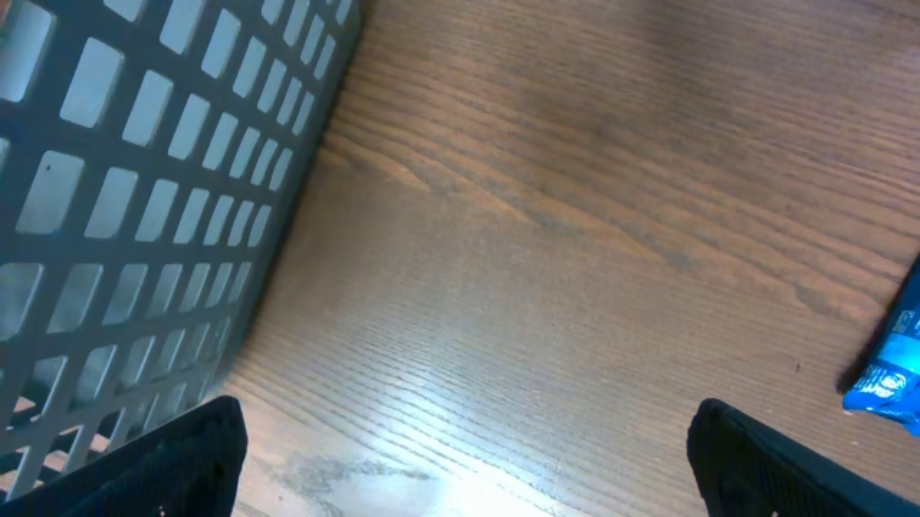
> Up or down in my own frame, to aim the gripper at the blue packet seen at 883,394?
Move the gripper down.
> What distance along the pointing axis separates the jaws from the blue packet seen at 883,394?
The blue packet seen at 883,394: 134 mm.
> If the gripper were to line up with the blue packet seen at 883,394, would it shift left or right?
Right.
